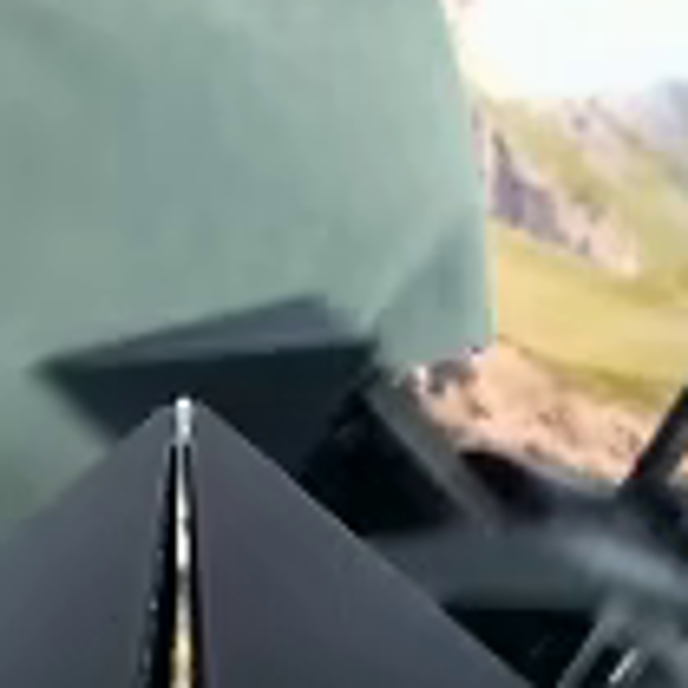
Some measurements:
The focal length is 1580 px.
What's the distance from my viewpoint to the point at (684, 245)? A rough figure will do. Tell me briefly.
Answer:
Roughly 73 cm from the viewpoint.
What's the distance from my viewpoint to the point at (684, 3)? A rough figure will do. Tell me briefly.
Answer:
Roughly 75 cm from the viewpoint.
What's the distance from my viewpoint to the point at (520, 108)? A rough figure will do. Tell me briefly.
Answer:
Roughly 68 cm from the viewpoint.
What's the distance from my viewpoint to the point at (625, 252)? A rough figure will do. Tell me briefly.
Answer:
Roughly 71 cm from the viewpoint.
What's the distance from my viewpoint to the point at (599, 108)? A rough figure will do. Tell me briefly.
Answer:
Roughly 71 cm from the viewpoint.
